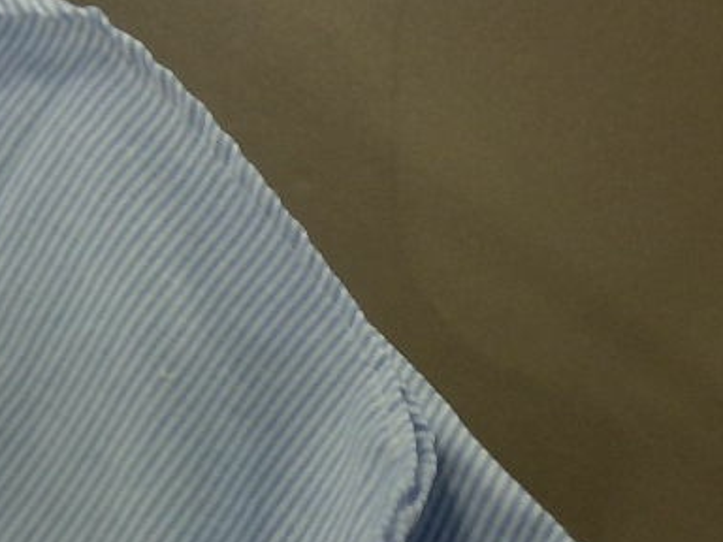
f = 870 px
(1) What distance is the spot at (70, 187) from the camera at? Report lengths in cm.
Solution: 17.0 cm
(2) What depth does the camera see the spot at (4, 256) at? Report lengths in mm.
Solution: 170 mm
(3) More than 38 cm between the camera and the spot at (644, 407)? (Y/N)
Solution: N
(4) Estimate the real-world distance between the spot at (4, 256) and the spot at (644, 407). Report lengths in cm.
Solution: 12.8 cm
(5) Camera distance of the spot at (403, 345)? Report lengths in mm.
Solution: 177 mm
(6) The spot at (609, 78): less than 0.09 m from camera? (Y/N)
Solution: N
